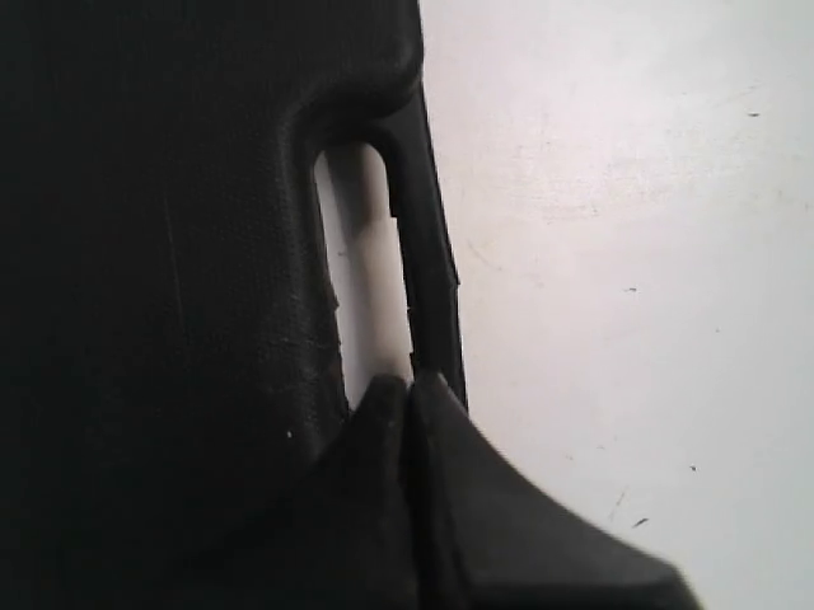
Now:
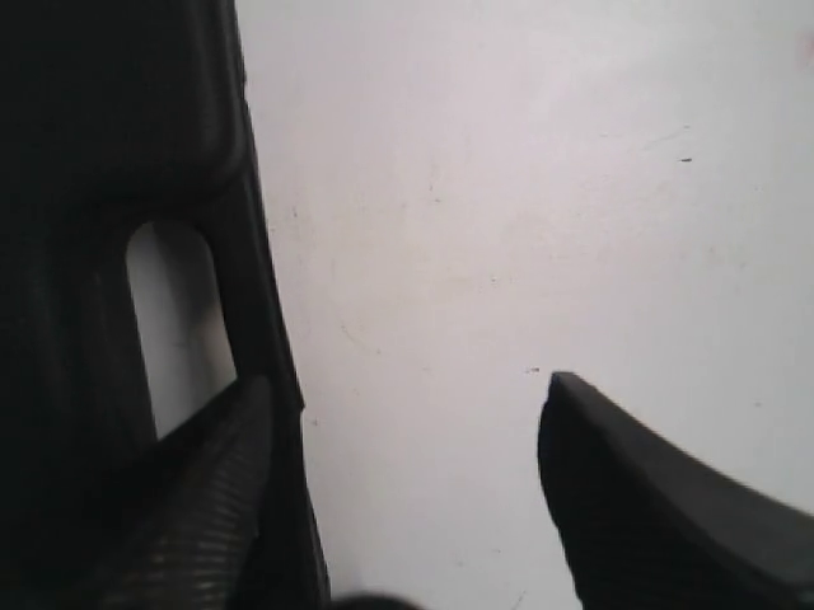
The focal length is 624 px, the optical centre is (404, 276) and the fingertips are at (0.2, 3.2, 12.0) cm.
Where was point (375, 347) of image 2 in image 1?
[497, 264]
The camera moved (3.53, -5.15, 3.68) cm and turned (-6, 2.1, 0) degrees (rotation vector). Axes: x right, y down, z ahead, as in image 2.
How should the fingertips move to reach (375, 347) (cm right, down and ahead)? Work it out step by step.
Match in image 1: (497, 264)
Lens distortion: small
Corrected for the turn = (497, 264) rotated by (6, -2.1, 0) degrees = (474, 198)
Parallax in y = 198 - 347 = -149 px
Pixels from centre = 198 - 276 = -78 px
Depth = (focal length * move down - pixels from centre * move ahead) / parallax = (624 * (-5.15) - (-78) * 3.68) / (-149) = (-3213.6 - (-287.04)) / (-149) = -2926.56 / (-149) = 19.6 cm
Right of the camera = (x - centre x) * depth / focal length = (375 - 404) * 19.6 / 624 = -0.9 cm
Down from the camera = (y - centre y) * depth / focal length = (347 - 276) * 19.6 / 624 = 2.2 cm
From the fingertips = (right, down, depth) - fingertips = (-0.9, 2.2, 19.6) - (0.2, 3.2, 12.0) = (-1.1, -1.0, 7.6) cm
Is that point where the fingertips would close? no
